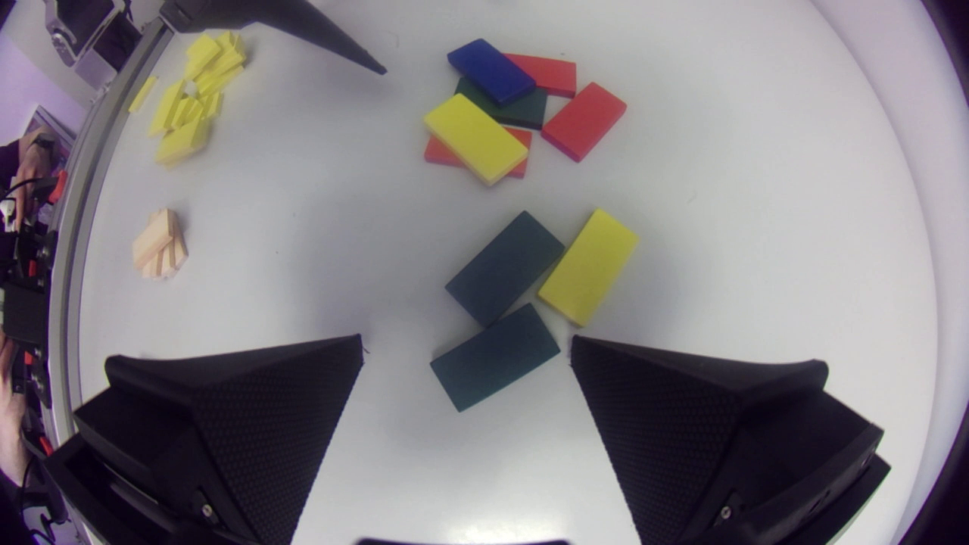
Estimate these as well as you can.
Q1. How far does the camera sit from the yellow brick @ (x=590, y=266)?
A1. About 12.2 cm.

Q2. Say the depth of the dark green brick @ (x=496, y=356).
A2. Estimated at 11.7 cm.

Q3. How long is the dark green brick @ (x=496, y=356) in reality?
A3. Somewhere around 4.2 cm.

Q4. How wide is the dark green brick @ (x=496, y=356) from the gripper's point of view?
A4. Probably around 2.1 cm.

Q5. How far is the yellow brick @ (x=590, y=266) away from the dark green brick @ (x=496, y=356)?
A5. Around 4.7 cm, point to point.

